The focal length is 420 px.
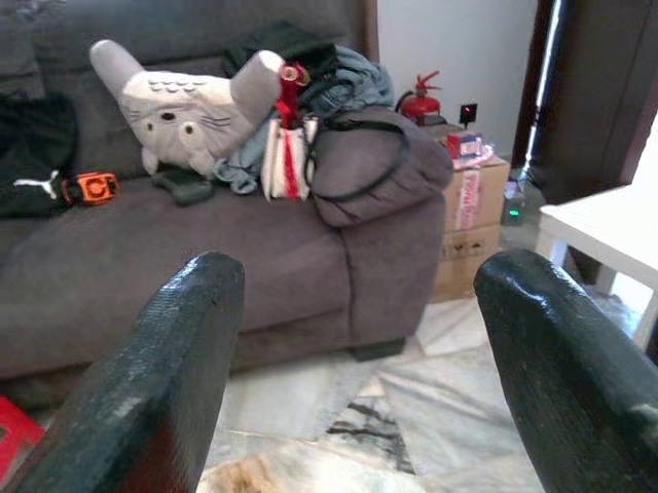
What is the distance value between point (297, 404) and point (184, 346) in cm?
98.7

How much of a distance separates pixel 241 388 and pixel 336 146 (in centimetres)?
63.3

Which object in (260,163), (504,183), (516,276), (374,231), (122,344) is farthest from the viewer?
(504,183)

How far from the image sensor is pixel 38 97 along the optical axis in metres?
1.10

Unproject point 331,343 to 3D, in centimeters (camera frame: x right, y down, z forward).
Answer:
(0.2, 23.7, 99.7)

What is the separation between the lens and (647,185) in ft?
3.40

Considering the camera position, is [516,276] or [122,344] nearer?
[122,344]

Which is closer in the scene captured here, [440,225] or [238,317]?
[238,317]

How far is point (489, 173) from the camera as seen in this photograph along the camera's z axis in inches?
41.80

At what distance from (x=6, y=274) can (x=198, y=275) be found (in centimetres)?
95.8

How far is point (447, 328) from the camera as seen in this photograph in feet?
3.76

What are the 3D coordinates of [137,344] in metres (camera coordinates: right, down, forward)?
(-0.029, 0.015, 0.063)

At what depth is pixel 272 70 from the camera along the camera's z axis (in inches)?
33.79

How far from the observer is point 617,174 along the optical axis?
1081mm

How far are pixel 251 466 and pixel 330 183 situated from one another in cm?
61.2

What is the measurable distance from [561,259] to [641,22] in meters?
0.61

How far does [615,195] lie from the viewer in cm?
100.9

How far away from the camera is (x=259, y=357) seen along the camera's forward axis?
3.180 feet

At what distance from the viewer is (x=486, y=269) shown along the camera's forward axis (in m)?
0.10

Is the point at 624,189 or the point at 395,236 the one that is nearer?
the point at 395,236

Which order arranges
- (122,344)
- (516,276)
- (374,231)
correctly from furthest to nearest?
(374,231) → (516,276) → (122,344)

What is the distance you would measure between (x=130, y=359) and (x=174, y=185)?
95.0 cm

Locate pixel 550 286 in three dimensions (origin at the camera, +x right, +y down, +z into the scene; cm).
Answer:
(4.1, 0.8, 7.7)
